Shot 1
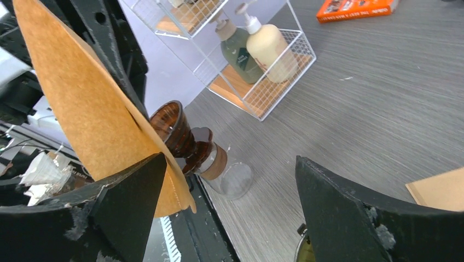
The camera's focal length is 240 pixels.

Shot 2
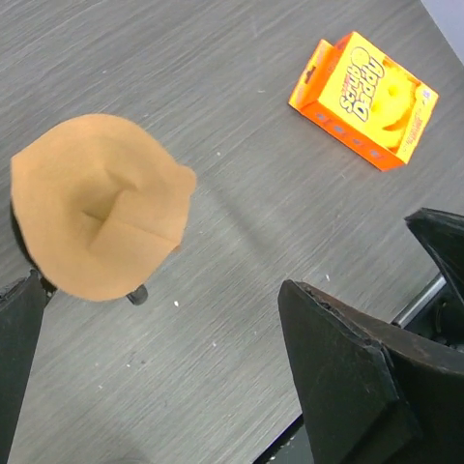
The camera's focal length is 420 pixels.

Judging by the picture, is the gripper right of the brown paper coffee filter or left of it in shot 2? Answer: Right
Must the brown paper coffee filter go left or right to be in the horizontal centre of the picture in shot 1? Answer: Right
